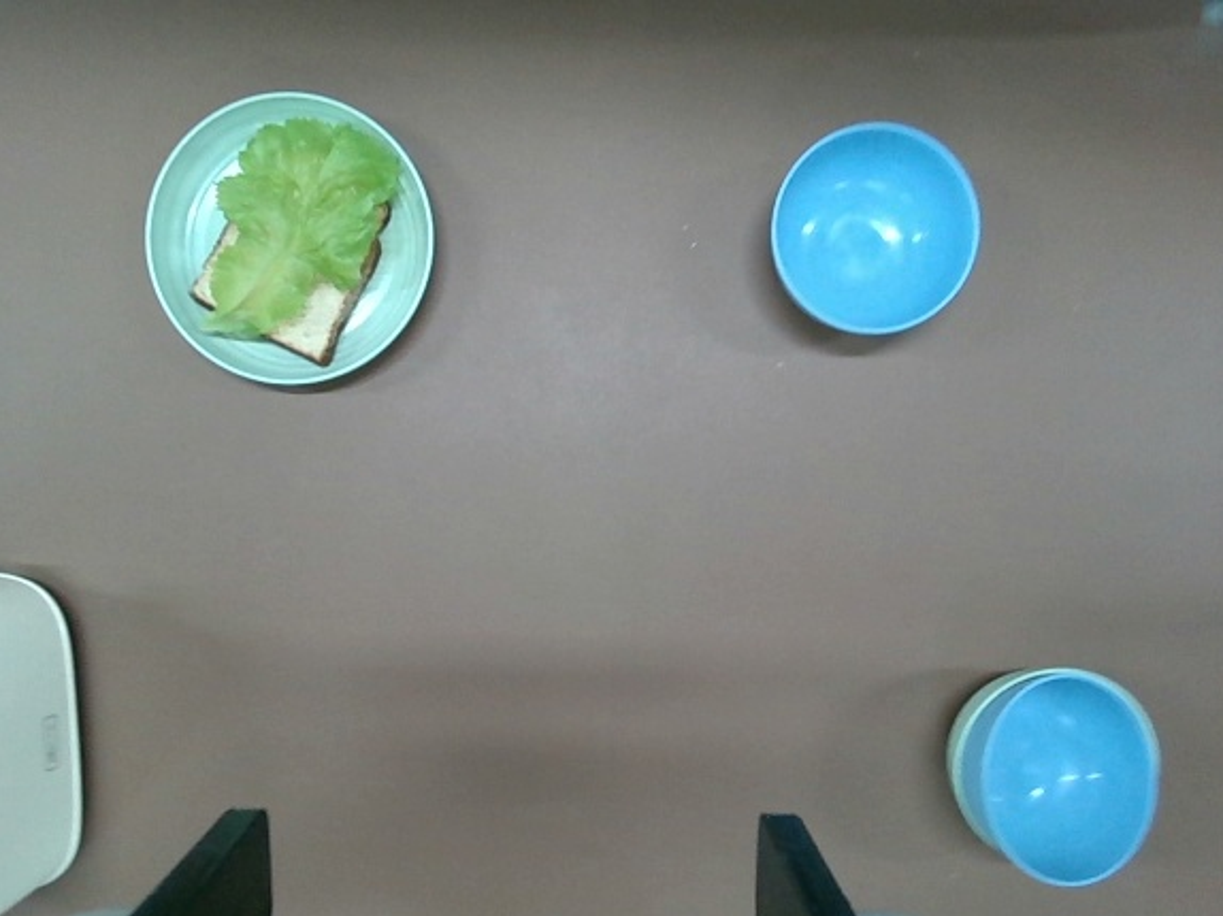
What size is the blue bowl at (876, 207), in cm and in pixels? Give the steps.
Real size ≈ 13.9 cm
Edge pixels: (875, 122), (875, 333)
Size in the image = 333 - 122 = 211 px
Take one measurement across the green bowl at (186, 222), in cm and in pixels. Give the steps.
Real size ≈ 20.4 cm
Edge pixels: (185, 135), (390, 340)
Size in the image = sqrt((390 - 185)^2 + (340 - 135)^2) = 290 px
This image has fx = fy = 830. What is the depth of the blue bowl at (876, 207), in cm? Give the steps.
Depth = focal length * real size / size in the image = 830 * 13.9 / 211 = 54.7 cm
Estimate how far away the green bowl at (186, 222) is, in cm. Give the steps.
Depth = focal length * real size / size in the image = 830 * 20.4 / 290 = 58.4 cm
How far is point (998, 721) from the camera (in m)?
0.531
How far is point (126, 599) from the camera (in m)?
0.610
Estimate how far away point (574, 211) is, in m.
0.591
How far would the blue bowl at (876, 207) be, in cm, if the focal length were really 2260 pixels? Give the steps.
Depth = focal length * real size / size in the image = 2260 * 13.9 / 211 = 148.9 cm
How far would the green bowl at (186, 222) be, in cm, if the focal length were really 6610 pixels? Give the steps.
Depth = focal length * real size / size in the image = 6610 * 20.4 / 290 = 465.0 cm
